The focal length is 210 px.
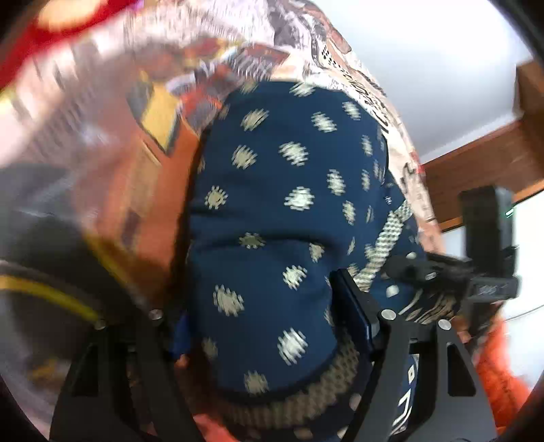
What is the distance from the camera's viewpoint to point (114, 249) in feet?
0.255

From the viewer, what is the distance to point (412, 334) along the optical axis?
62 mm

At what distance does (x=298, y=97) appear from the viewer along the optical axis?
10.2cm

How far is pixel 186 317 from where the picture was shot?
0.077m

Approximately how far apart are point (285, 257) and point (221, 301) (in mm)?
31

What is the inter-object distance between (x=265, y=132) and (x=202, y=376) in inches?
5.31

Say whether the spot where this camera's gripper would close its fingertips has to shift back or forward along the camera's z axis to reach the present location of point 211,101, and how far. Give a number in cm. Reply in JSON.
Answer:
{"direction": "forward", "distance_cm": 3.3}

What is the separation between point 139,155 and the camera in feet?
0.305

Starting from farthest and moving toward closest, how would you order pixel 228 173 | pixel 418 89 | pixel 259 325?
pixel 418 89 → pixel 228 173 → pixel 259 325

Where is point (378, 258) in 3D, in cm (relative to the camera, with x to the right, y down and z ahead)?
(8.0, 3.0, 14.2)

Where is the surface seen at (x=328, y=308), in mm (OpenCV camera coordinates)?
(26, 41, 88)

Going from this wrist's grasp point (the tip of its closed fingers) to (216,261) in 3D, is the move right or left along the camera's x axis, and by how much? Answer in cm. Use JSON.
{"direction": "left", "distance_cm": 2.3}

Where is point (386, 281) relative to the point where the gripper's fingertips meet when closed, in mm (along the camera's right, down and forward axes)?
(87, 13, 9)

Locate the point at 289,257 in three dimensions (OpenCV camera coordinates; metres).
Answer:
(0.007, 0.016, 0.084)

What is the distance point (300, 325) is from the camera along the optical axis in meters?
0.073

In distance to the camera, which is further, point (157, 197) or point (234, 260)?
point (157, 197)

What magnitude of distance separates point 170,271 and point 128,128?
8.3cm

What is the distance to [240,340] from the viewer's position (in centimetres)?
6.8

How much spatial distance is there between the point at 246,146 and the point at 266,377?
0.102m

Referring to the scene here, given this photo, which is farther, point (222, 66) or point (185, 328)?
point (222, 66)

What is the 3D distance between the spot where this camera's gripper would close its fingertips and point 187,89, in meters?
0.161

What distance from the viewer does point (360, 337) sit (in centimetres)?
7.0

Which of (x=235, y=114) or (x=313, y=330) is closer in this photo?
(x=313, y=330)

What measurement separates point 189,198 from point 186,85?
0.106 m

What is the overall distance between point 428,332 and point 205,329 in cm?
9.5

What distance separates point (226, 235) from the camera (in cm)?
8.8

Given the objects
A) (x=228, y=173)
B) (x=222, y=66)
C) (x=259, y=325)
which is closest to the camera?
(x=259, y=325)
